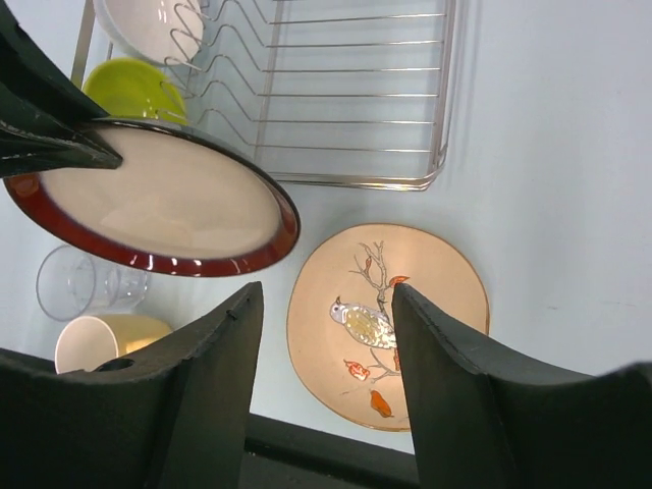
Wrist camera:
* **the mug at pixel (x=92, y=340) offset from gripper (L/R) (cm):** 24.9 left
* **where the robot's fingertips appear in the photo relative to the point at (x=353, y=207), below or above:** below
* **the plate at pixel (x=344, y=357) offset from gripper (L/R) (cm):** 1.6 right
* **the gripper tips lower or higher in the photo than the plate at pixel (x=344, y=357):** higher
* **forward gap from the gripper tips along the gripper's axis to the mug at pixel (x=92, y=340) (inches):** 4.1
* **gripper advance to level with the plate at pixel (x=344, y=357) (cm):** 9.2
